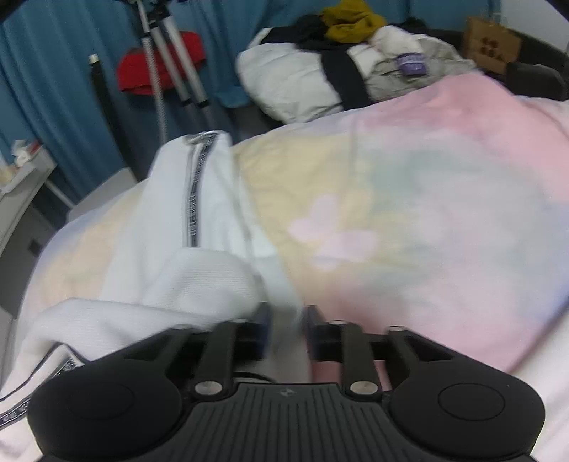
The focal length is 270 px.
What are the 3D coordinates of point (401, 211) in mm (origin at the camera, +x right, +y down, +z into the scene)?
(99, -33, 217)

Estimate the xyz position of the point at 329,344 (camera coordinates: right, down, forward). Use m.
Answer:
(0.016, 0.037, 0.099)

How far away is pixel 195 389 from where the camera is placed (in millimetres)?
60

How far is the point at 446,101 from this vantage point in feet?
0.961

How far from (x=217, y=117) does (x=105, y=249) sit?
1053mm

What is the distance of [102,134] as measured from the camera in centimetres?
106.9

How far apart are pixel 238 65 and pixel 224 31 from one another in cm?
29.7

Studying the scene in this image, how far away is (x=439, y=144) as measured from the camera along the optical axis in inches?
9.64

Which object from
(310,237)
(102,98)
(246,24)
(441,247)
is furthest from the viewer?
(246,24)

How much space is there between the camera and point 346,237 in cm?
21.9

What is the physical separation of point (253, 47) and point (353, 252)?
42.12 inches

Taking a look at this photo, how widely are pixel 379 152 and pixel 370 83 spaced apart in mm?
615

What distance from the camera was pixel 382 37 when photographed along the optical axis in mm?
627

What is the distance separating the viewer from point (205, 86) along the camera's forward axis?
41.23 inches

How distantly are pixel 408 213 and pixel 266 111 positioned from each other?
68.6cm

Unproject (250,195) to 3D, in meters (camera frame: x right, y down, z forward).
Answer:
(-0.038, -0.054, 0.263)

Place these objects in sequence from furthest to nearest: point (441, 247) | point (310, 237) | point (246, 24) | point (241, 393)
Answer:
1. point (246, 24)
2. point (310, 237)
3. point (441, 247)
4. point (241, 393)

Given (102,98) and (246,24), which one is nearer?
(102,98)

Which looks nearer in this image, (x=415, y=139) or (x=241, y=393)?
(x=241, y=393)

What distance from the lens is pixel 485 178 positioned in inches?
8.22

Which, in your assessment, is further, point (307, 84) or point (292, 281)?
point (307, 84)

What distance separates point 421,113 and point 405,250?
0.217 metres

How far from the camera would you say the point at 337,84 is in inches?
26.74
